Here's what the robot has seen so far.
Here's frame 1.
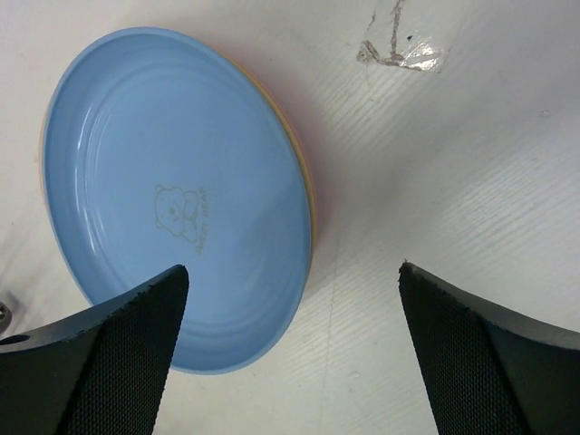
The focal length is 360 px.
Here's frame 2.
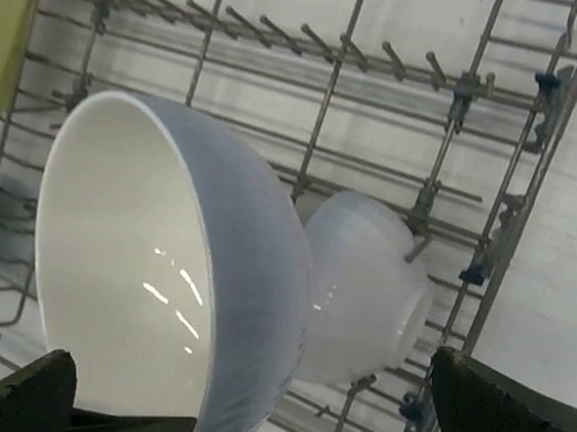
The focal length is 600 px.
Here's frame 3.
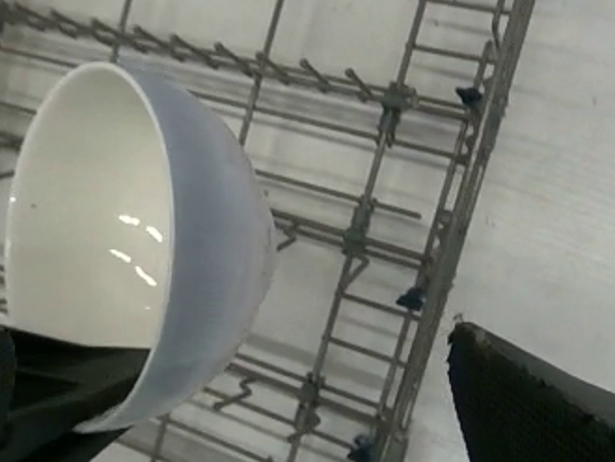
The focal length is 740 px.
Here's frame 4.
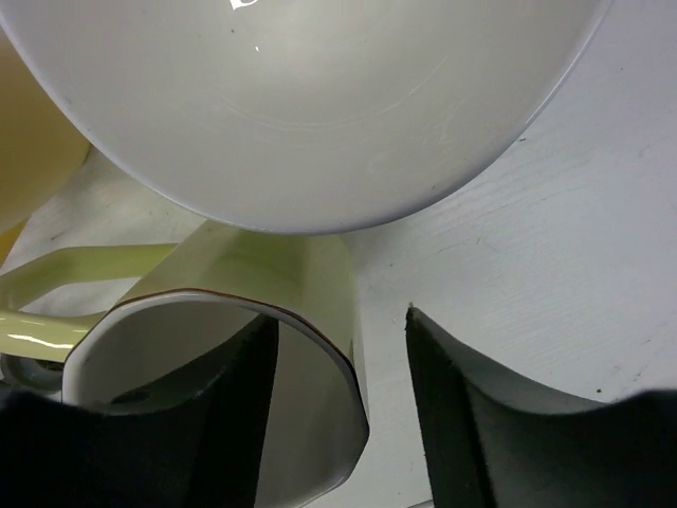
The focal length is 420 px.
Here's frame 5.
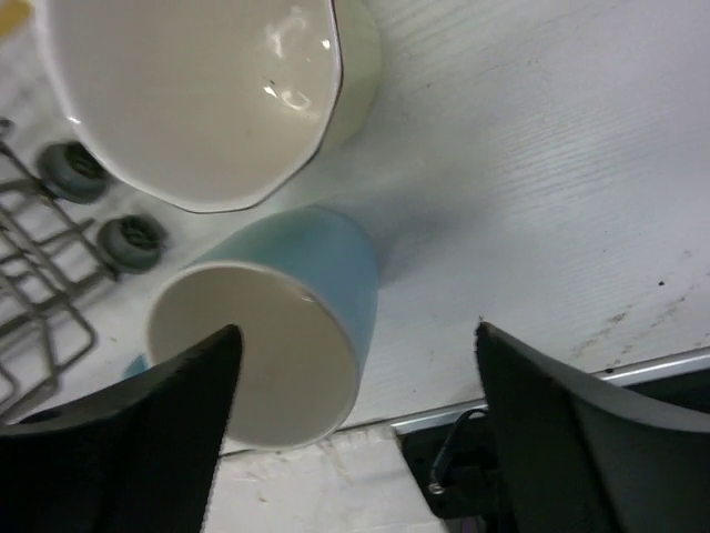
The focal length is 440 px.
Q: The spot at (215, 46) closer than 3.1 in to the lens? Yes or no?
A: no
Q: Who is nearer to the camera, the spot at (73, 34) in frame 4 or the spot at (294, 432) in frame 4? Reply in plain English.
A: Comparing the spot at (73, 34) in frame 4 and the spot at (294, 432) in frame 4, the smaller distance from the camera belongs to the spot at (73, 34) in frame 4.
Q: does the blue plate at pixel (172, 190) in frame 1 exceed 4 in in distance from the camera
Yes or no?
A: yes
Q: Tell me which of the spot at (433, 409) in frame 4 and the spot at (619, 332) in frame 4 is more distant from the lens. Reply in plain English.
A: Out of the spot at (433, 409) in frame 4 and the spot at (619, 332) in frame 4, the one further from the camera is the spot at (619, 332) in frame 4.
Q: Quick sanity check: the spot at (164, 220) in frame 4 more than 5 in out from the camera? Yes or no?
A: yes
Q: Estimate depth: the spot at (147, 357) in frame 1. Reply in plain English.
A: The picture puts the spot at (147, 357) in frame 1 at a depth of 4.2 in.
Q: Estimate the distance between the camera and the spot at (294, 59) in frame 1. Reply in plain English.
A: The distance between the lens and the spot at (294, 59) in frame 1 is 7.3 in.
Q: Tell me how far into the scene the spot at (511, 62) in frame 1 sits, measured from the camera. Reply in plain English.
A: The picture puts the spot at (511, 62) in frame 1 at a depth of 6.3 in.
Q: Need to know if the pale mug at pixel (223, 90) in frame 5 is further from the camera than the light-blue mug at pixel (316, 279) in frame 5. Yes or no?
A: yes
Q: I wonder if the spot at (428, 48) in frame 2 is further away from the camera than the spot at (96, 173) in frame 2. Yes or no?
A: yes
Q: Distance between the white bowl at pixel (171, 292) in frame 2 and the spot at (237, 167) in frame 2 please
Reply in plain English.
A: A string stretched from the white bowl at pixel (171, 292) in frame 2 to the spot at (237, 167) in frame 2 would measure 2.8 in.
